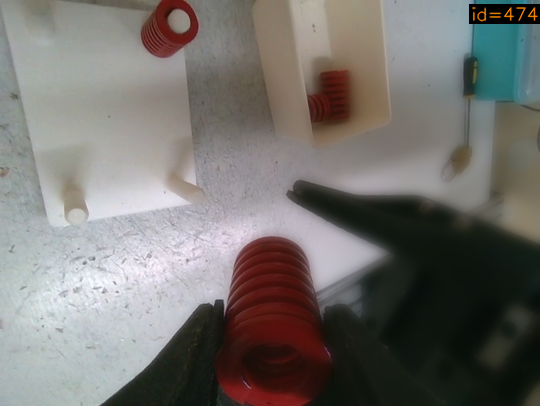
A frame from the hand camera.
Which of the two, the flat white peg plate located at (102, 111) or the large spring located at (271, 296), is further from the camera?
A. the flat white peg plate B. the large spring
A
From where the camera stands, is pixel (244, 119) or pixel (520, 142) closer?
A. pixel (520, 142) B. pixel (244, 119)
B
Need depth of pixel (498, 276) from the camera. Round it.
4 inches
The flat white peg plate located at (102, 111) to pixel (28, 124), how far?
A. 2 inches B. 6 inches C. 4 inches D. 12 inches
A
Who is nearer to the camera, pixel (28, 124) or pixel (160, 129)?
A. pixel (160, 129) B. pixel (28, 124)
B
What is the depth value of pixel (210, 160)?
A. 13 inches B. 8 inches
A
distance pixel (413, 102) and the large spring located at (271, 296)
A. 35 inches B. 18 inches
B
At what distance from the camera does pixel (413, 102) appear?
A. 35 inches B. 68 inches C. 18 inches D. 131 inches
C
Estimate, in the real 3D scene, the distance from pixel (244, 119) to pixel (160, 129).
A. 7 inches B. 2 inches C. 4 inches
C
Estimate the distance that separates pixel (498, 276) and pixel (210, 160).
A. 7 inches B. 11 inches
B
